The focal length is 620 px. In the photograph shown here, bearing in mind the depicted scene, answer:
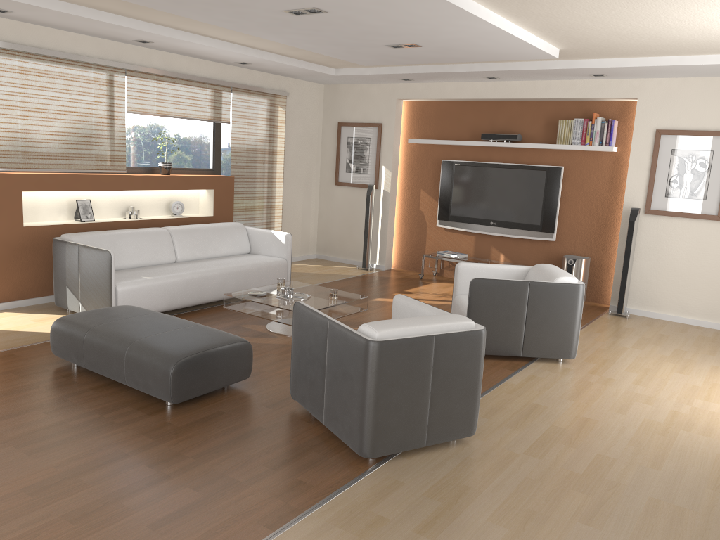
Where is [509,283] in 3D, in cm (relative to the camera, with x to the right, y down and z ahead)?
(115, 10, 482)

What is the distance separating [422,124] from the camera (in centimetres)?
836

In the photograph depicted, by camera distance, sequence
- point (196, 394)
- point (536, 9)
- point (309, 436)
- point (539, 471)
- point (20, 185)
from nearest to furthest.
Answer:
point (539, 471), point (309, 436), point (196, 394), point (536, 9), point (20, 185)

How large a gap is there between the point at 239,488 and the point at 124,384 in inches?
54.1

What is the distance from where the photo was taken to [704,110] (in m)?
6.27

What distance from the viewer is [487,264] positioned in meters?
5.52

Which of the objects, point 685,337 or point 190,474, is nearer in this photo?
point 190,474

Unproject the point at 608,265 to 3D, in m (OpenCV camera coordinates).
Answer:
(2.87, -0.05, 7.20)

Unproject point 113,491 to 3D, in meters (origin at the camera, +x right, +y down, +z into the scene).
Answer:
(-1.09, 0.98, 2.77)

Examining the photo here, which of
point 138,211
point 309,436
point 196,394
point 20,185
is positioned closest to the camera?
point 309,436

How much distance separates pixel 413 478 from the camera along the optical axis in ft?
9.98

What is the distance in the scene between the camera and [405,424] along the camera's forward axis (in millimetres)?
3167

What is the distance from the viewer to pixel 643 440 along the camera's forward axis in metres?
3.63

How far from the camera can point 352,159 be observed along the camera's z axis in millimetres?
8760

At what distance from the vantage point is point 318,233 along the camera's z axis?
9276 millimetres

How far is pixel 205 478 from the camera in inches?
115

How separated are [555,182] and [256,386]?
4755 millimetres

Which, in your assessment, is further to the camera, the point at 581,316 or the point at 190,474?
the point at 581,316

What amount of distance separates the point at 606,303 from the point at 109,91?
588 centimetres

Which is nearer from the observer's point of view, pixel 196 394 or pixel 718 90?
pixel 196 394

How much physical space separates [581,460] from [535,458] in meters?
0.25

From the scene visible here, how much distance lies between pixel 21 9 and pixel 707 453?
18.8 feet

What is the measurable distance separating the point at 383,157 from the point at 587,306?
3.28m
